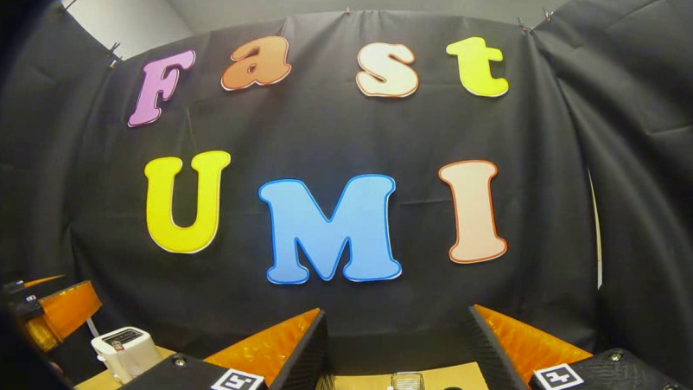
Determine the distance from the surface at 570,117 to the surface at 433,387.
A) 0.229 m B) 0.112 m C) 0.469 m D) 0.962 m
D) 0.962 m
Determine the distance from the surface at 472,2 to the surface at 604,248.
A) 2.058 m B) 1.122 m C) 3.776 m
B) 1.122 m
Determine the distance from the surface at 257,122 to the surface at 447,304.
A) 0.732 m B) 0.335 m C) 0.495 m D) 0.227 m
A) 0.732 m
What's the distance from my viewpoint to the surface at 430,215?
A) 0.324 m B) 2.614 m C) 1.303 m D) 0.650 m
D) 0.650 m
